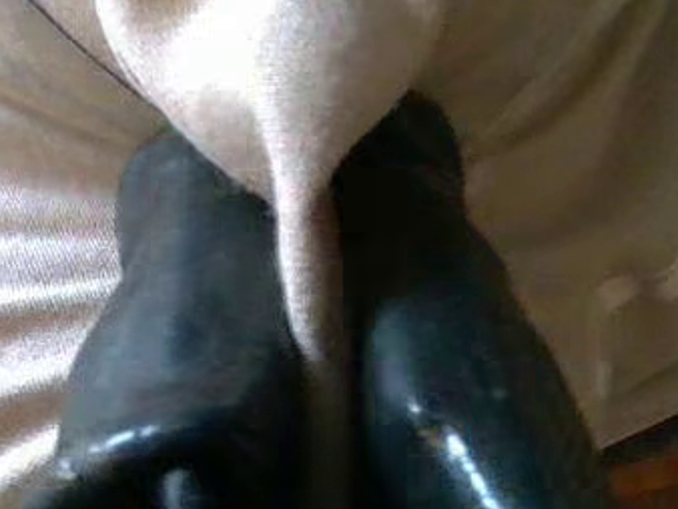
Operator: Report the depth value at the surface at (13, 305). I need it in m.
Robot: 0.091 m
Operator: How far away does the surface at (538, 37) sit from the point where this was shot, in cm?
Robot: 9.6 cm
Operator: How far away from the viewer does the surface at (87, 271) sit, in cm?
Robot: 9.0 cm
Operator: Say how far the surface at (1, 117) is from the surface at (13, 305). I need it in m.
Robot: 0.022 m
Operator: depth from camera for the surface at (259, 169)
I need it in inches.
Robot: 2.4 in
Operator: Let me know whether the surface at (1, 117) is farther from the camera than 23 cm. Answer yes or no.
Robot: no
